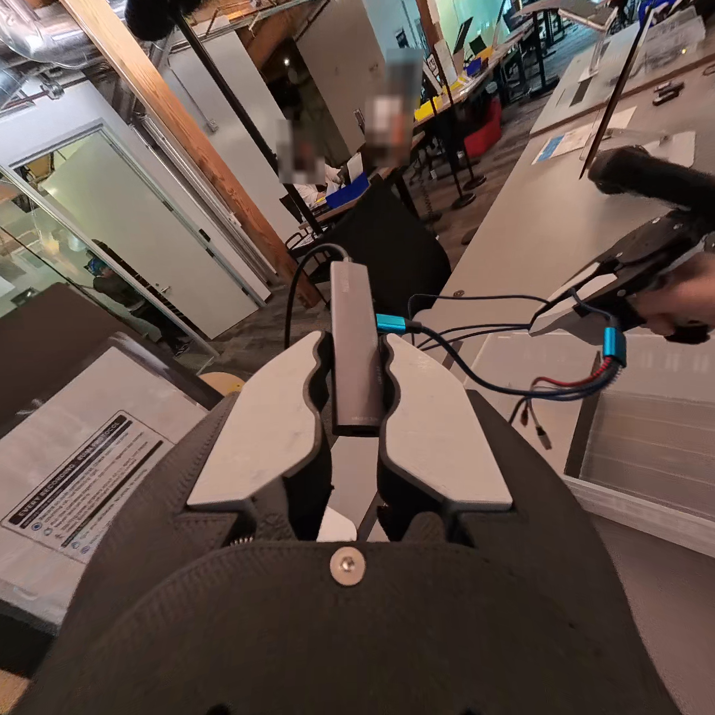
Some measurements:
Let me know the depth of point (175, 436). Answer in m.

0.35

Work out how far point (640, 595) is from the camera's viewpoint. Answer in m.

0.30

Estimate how far from the lens point (190, 186) is. Answer in m.

4.00

So which is further, point (66, 426) or point (11, 2)?

point (11, 2)

Find out if point (630, 501) is farther than 0.1 meters from the camera
(yes/no)

Yes.

Camera distance of point (520, 252) (m)?

0.84

